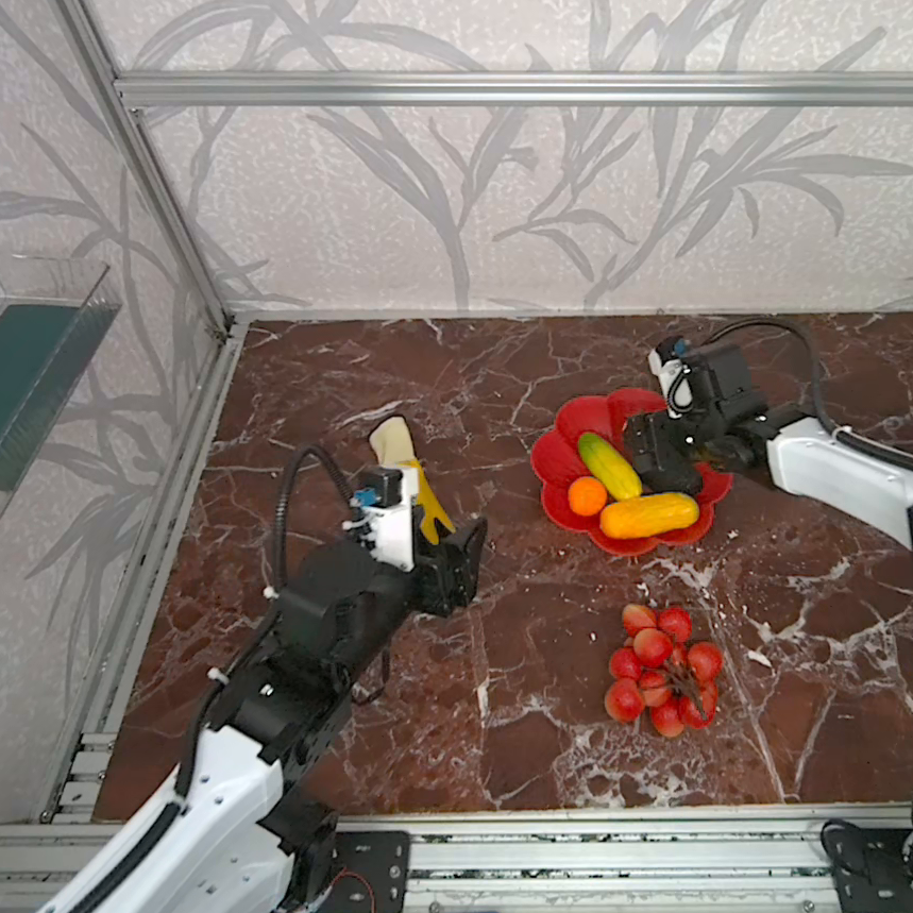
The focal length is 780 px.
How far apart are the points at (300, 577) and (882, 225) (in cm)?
97.0
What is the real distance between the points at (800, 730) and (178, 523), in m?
0.80
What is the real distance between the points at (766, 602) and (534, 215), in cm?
61.7
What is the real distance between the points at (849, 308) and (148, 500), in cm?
108.4
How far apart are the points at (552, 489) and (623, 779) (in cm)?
33.7
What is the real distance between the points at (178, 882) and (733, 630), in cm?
61.5
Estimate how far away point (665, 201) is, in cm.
112.4
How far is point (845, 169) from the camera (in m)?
1.08
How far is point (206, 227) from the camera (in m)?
1.13
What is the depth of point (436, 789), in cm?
80.9
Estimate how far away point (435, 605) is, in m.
0.71
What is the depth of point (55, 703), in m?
0.89
